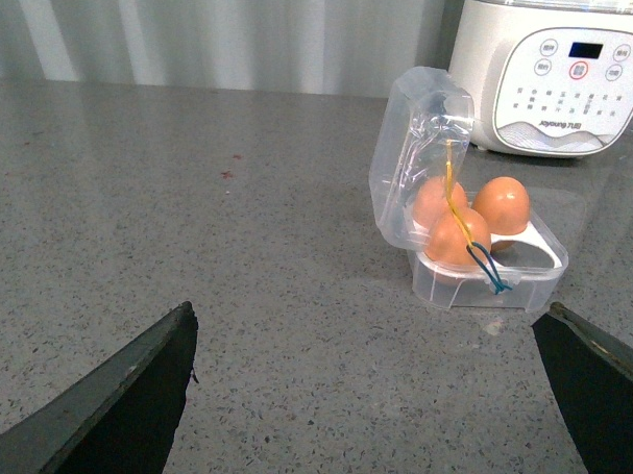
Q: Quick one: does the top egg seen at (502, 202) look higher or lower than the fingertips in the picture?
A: higher
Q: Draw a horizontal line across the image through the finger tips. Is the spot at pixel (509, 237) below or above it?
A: above
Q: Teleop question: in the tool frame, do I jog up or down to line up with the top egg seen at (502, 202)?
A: down
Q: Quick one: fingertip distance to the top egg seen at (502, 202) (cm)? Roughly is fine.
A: approximately 23 centimeters
